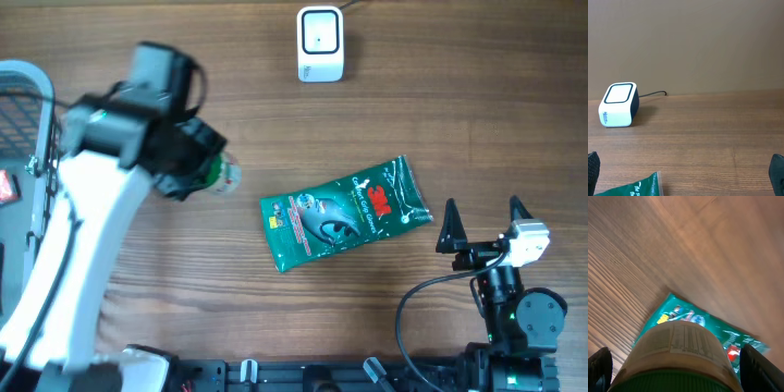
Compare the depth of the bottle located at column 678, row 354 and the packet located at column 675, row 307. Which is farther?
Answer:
I think the packet.
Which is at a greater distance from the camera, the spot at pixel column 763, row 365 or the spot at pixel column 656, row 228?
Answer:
The spot at pixel column 656, row 228, I'd say.
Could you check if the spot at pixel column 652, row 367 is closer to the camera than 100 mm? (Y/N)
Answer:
Y
